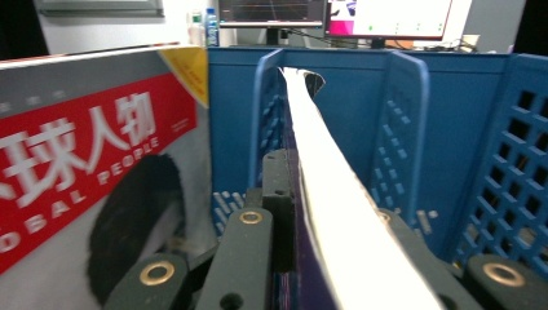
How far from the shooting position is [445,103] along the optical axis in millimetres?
212

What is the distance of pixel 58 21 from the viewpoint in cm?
133.5

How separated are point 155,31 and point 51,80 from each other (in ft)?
4.522

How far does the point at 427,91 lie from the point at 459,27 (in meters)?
3.669

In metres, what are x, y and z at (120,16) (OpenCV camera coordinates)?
(-0.701, -0.641, 1.284)

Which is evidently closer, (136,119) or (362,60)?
(136,119)

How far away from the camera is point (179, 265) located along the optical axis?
60mm

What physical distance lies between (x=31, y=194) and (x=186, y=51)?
0.460 ft

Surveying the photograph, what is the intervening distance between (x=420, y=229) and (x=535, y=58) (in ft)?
0.525

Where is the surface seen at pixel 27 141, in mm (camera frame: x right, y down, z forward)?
(-89, -5, 102)

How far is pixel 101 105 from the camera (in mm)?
136

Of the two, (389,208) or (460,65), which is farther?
(460,65)

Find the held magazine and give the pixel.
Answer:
(330, 194)

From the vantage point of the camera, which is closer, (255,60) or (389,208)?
(389,208)

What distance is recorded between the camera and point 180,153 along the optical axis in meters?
0.218

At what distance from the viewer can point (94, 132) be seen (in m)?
0.132

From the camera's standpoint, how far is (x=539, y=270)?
0.531 feet

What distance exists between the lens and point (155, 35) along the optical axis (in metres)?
1.300
